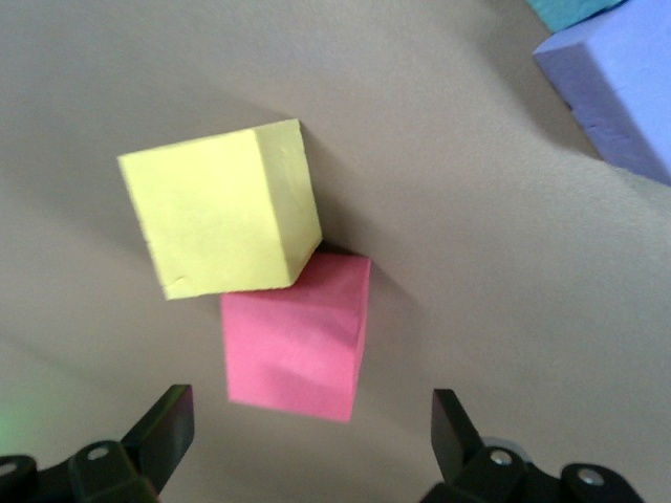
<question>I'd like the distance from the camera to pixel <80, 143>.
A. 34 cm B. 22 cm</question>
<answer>B</answer>
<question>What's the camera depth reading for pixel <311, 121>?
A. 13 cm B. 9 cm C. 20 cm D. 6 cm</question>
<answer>C</answer>
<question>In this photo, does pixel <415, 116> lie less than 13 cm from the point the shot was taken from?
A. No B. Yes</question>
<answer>A</answer>
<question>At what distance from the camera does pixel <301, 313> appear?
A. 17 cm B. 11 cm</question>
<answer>A</answer>
